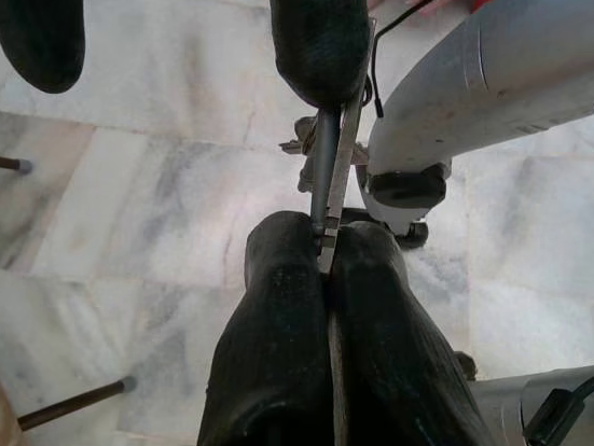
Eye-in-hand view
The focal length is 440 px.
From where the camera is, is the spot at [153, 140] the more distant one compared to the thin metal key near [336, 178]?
Yes
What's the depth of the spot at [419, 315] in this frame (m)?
0.067 m
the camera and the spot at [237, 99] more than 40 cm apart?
Yes
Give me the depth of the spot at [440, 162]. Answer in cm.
39.5 cm
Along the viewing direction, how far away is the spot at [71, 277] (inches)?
31.1 in
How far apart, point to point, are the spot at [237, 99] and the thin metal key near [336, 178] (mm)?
814 mm
